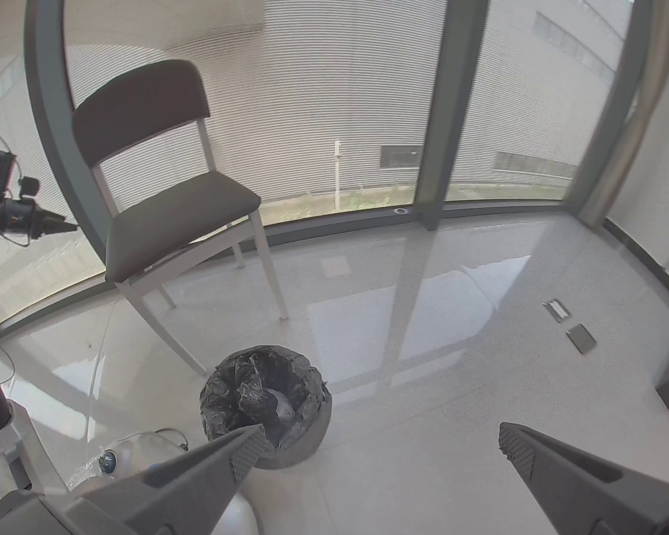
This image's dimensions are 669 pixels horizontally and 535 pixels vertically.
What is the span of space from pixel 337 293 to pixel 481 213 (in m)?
1.057

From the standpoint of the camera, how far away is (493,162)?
120.9cm

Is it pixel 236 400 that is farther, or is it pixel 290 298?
pixel 290 298

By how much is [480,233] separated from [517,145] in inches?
24.13

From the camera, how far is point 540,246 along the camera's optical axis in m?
1.131

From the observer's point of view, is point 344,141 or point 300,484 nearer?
point 300,484

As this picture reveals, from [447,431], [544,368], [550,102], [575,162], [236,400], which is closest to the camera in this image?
[236,400]

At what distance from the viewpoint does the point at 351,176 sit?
1138 mm

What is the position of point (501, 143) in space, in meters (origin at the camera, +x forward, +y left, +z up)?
(1.131, -0.895, 0.735)

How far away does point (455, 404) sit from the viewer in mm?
581

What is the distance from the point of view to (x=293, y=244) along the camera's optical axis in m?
1.174

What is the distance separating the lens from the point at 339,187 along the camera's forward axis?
1.158 meters

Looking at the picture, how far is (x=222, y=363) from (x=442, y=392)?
591 mm

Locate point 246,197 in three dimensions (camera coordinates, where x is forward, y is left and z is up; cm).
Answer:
(57.0, 20.4, 16.3)

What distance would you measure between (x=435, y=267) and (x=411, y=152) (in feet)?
1.870

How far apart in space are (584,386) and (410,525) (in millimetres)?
772

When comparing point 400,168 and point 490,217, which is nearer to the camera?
point 400,168

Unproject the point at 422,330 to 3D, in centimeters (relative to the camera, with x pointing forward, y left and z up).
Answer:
(78.3, -29.7, -21.2)

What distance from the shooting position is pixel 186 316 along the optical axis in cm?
89.0

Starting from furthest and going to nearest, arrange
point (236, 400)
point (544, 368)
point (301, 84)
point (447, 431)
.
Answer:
point (301, 84), point (544, 368), point (447, 431), point (236, 400)

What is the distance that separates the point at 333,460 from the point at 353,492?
0.095 meters

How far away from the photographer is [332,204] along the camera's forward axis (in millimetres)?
1208

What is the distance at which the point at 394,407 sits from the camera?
600 millimetres
